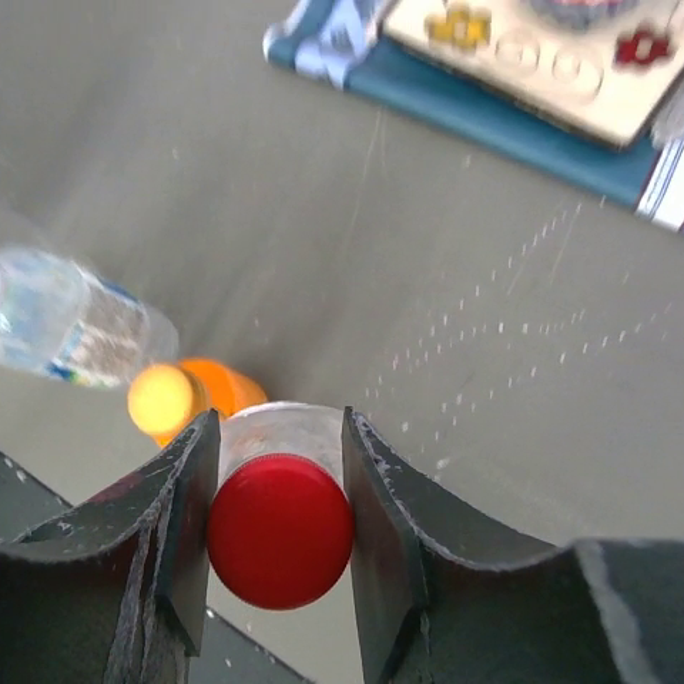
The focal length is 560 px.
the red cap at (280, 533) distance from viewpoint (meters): 0.112
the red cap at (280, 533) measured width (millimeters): 30
